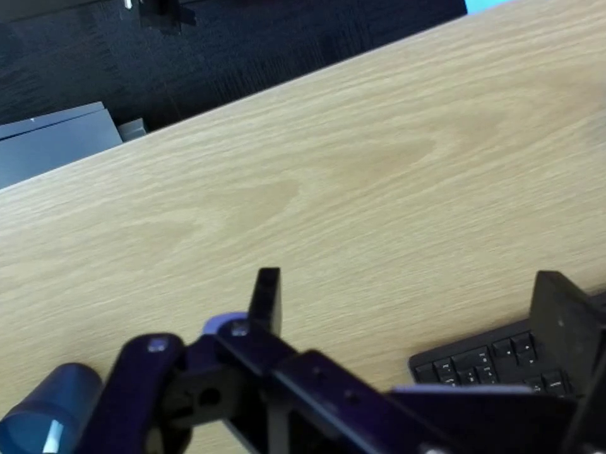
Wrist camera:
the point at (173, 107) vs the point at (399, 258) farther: point at (173, 107)
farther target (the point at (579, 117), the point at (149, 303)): point at (149, 303)
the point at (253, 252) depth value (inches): 17.9
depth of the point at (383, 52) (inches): 15.0
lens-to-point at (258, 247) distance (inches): 17.8
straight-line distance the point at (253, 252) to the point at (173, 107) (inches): 35.6
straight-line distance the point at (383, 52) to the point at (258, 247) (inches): 8.3
